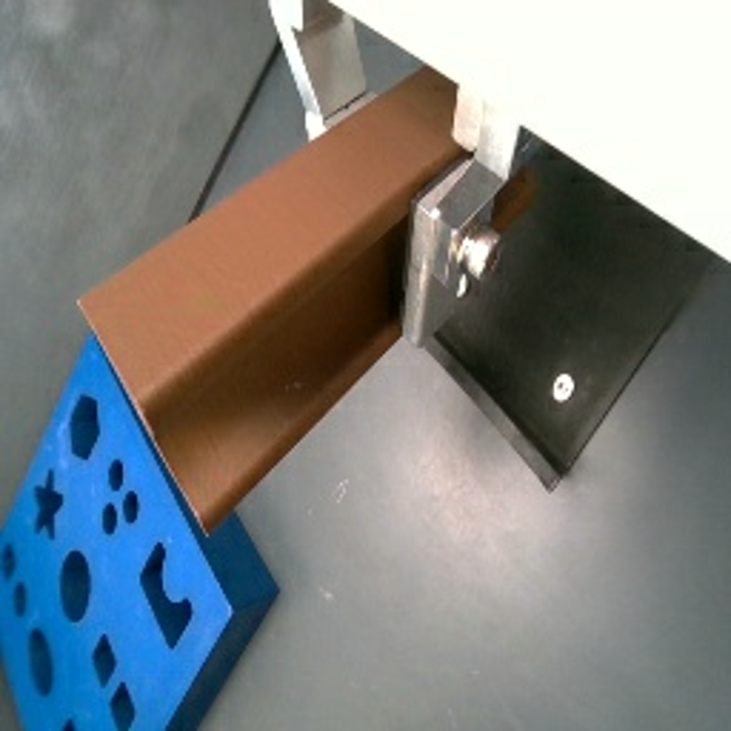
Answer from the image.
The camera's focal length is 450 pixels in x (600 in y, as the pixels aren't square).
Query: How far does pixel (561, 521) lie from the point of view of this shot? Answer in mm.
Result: 248 millimetres
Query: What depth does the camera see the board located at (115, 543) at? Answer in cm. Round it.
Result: 34 centimetres
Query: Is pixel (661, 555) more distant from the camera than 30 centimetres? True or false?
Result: false
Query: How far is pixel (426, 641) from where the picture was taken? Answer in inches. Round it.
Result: 11 inches
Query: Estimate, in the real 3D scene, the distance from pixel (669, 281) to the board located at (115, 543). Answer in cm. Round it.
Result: 39 centimetres
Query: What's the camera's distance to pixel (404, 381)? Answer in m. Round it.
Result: 0.30 metres
